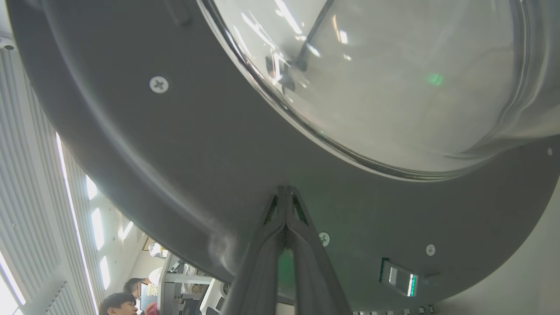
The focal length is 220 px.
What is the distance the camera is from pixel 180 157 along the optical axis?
9.1 cm

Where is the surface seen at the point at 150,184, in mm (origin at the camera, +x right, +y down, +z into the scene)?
(-53, 11, 88)

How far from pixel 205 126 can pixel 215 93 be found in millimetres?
15

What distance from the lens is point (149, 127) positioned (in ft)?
0.293

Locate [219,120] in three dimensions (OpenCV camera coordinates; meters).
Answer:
(-0.026, -0.016, 0.095)

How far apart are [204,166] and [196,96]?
0.100 feet

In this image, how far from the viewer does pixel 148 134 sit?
89mm

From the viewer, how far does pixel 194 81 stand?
0.092 meters

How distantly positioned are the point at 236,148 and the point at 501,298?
566 mm

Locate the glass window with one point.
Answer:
[393,78]

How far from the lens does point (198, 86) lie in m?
0.093

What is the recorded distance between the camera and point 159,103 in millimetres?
89

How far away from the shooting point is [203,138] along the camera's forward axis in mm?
93

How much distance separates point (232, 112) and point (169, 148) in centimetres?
3.1

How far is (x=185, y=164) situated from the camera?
3.59 inches
